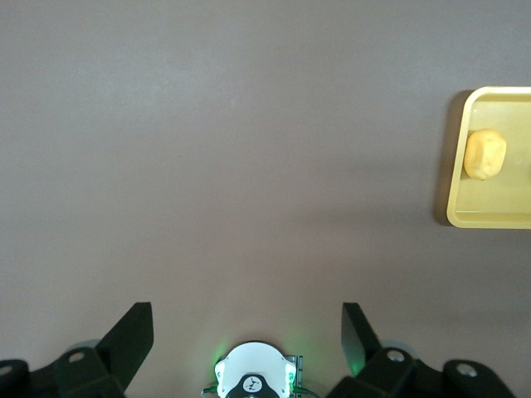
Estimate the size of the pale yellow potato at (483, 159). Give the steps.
True size ≈ 9.0 cm
Endpoints: (480, 179), (490, 129)
Size in pixels = √((490 − 480)² + (179 − 129)²) = 51 px
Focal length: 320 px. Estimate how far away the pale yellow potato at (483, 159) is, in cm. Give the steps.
Distance from the camera = focal length × true size / size in pixels = 320 × 9.0 / 51 = 56.5 cm
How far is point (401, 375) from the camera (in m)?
0.096
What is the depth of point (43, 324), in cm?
72.4
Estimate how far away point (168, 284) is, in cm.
68.9
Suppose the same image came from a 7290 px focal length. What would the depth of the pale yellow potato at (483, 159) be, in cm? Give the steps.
Distance from the camera = focal length × true size / size in pixels = 7290 × 9.0 / 51 = 1286.5 cm
